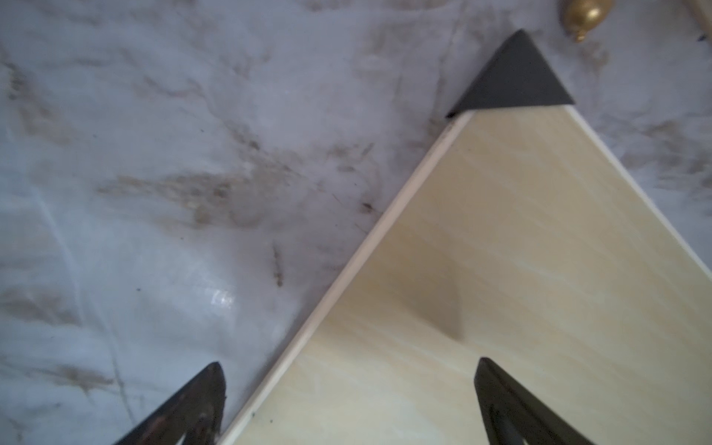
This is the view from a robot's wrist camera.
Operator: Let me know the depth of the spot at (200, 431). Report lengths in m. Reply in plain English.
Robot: The camera is separated from the spot at (200, 431) by 0.081 m.
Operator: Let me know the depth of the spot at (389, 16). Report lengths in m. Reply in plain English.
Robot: The camera is separated from the spot at (389, 16) by 0.088 m.
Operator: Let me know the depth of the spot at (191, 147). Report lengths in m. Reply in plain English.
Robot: The camera is separated from the spot at (191, 147) by 0.090 m.
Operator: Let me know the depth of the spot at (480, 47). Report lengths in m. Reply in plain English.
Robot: The camera is separated from the spot at (480, 47) by 0.093 m.
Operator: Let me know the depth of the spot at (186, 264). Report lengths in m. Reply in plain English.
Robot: The camera is separated from the spot at (186, 264) by 0.097 m.
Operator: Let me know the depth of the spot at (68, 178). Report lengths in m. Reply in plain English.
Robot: The camera is separated from the spot at (68, 178) by 0.088 m.
